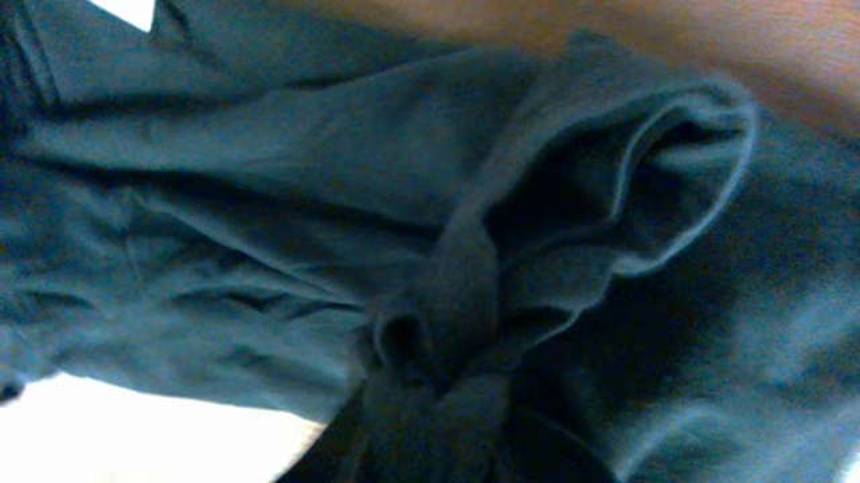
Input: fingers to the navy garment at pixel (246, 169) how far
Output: 124 mm
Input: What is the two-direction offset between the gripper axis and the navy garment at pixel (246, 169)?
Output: 72 mm to the left, then 25 mm up
